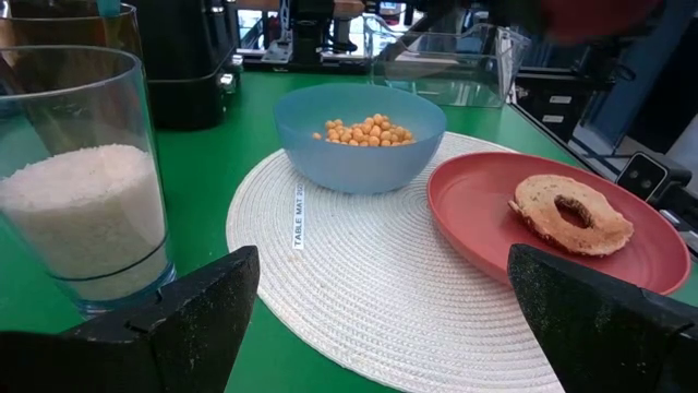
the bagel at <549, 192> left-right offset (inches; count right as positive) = 7
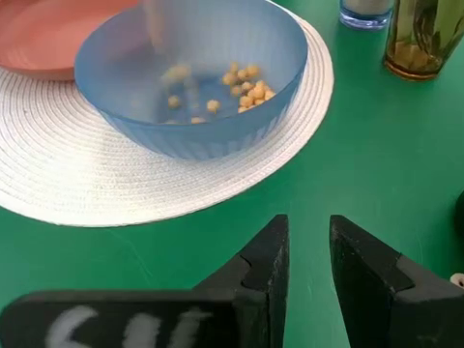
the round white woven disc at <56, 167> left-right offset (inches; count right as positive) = -8
